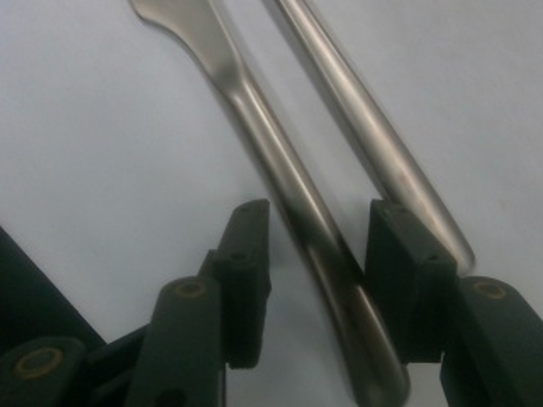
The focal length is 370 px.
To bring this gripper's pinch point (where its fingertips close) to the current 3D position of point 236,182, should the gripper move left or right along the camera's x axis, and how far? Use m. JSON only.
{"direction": "left", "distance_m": 0.024}

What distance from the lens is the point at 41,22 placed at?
0.107 meters

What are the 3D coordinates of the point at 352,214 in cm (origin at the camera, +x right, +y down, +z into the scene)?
(2.2, 0.3, 10.1)

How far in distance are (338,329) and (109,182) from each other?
78 mm

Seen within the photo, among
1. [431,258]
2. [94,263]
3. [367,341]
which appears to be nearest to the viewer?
[431,258]

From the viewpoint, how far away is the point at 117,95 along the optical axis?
0.109 meters

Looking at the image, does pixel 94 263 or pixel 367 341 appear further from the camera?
pixel 94 263

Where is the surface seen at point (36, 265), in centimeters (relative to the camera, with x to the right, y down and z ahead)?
(-7.2, 1.9, 11.6)

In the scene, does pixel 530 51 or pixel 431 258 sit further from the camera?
pixel 530 51

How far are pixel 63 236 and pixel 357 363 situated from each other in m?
0.093

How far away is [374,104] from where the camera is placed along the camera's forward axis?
10.6cm

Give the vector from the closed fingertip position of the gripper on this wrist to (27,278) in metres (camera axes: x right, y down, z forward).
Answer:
(-0.089, 0.017, 0.005)

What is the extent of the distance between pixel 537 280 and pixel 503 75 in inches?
2.51

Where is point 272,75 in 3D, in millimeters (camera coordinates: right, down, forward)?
(0, -37, 107)

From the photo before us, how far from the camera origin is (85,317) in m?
0.118

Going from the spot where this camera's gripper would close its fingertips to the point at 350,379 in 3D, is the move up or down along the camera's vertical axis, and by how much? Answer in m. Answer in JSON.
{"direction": "down", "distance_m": 0.040}

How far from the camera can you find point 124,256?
0.115 metres

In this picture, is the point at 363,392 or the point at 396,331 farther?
the point at 363,392

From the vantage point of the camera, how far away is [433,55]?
0.104 m

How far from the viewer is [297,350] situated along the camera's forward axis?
0.380 ft

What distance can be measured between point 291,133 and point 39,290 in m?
0.092

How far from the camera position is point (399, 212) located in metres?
0.086

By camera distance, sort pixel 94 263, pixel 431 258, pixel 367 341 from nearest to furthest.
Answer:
1. pixel 431 258
2. pixel 367 341
3. pixel 94 263

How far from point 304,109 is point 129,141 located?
52 millimetres

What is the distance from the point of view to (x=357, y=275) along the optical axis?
0.305ft

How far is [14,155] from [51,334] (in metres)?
0.057

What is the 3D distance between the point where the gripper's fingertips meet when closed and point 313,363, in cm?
4.4
